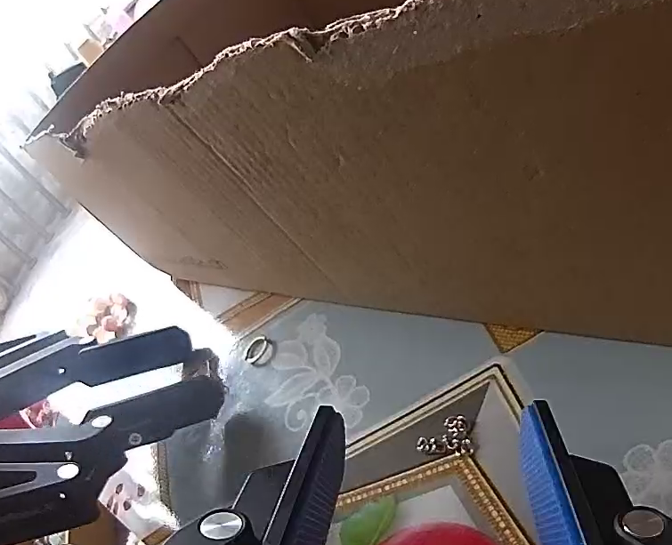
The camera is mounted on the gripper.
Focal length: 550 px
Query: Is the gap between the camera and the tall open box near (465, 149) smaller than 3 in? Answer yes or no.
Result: no
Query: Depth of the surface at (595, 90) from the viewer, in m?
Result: It's about 0.074 m away.
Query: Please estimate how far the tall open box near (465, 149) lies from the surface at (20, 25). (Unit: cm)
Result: 276.7 cm or so.
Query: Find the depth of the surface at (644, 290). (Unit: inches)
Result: It's about 4.3 in away.
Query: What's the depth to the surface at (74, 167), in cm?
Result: Close to 21.7 cm.
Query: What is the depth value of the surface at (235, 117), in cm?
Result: Roughly 12.8 cm from the viewpoint.
